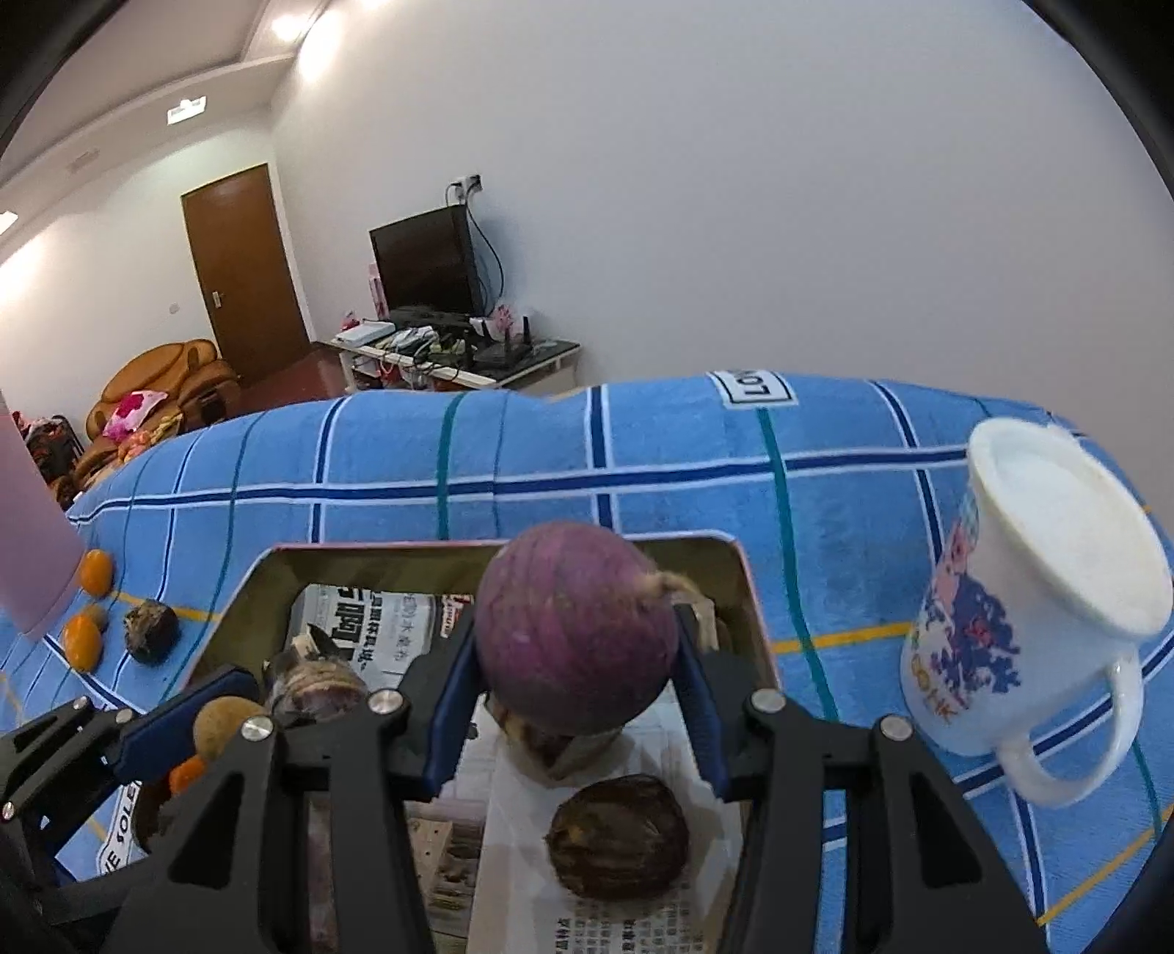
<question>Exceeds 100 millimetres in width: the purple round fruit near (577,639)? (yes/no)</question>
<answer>No.</answer>
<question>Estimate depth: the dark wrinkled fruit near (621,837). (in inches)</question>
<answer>Somewhere near 3.6 inches.</answer>
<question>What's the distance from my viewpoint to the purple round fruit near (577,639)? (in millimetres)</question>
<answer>Roughly 83 millimetres.</answer>
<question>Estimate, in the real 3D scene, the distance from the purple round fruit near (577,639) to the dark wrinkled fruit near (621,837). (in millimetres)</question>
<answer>They're about 61 millimetres apart.</answer>
